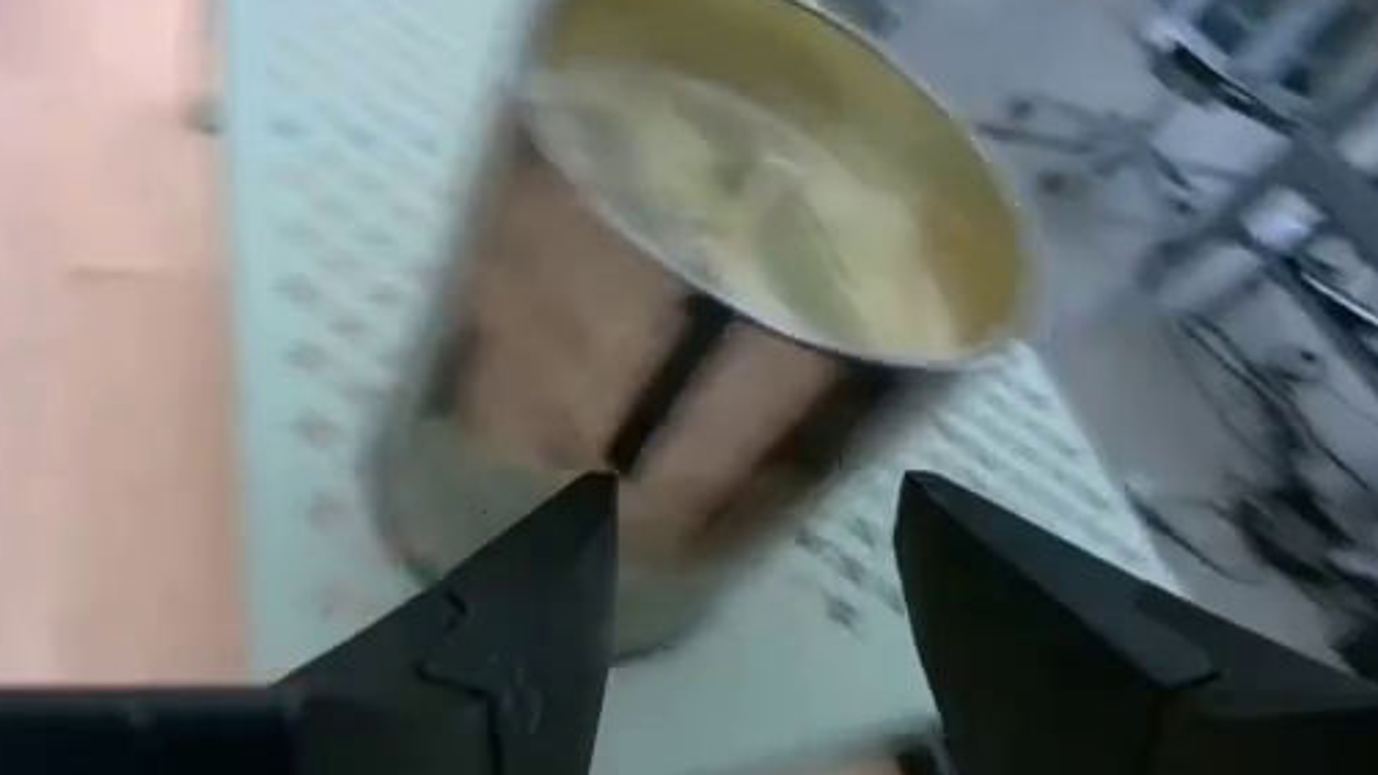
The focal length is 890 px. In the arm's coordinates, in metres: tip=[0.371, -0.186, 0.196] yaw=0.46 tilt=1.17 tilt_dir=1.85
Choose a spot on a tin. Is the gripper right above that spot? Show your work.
Tin: at (705, 298)
Spot straight below the gripper: (753, 504)
Gap right in the image ≈ -0.017 m
Gap up in the image ≈ 0.003 m
Image right, in the arm's axes = (cos(yaw), sin(yaw)) = (cos(0.46), sin(0.46)) = (0.896, 0.444)
Image up, in the arm's axes = (-sin(yaw), cos(yaw)) = (-0.444, 0.896)
Move = gap right × image right + gap up × image up = -0.017 × (0.896, 0.444) + 0.003 × (-0.444, 0.896) = (-0.017, -0.005) m
Goal = tip + move = (0.371, -0.186) + (-0.017, -0.005) = (0.354, -0.191) m
Length of the move = √((-0.017)² + (-0.005)²) = 0.018 m
Lined up (within 0.02 m)? 0.018 < 0.02, so yes
